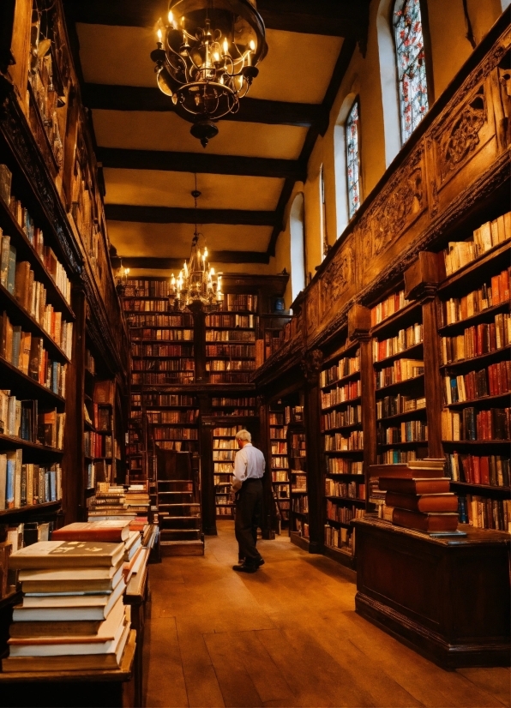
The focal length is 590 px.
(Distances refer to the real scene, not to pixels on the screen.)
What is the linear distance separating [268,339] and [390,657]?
297 inches

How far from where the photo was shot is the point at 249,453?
6.49 metres

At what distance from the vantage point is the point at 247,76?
4.15 meters

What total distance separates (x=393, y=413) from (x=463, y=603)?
7.90 feet

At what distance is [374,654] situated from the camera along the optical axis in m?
3.30

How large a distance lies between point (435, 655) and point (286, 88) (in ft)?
24.6

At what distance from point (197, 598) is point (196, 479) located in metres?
4.19

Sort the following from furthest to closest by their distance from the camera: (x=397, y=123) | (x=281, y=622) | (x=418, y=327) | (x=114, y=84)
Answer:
1. (x=114, y=84)
2. (x=397, y=123)
3. (x=418, y=327)
4. (x=281, y=622)

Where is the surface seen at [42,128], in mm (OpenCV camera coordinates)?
(-1156, -1226, 3180)

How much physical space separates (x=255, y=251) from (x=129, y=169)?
13.1 ft

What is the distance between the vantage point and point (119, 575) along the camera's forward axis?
1627mm

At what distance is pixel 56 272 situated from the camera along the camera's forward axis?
3.94m

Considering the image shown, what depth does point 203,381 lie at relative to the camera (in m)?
11.7

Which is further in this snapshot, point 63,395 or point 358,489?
point 358,489

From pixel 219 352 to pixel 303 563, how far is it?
6.28m

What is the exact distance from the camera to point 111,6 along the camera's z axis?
21.2 feet

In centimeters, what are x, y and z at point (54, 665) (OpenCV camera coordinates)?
(-50, 77, 145)

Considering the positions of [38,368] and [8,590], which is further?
[38,368]

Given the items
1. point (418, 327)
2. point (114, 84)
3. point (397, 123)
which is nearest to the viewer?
point (418, 327)

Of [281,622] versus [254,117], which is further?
[254,117]

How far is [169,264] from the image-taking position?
517 inches

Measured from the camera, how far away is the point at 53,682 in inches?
56.2

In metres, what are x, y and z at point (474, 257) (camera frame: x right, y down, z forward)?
(1.46, -0.64, 3.91)
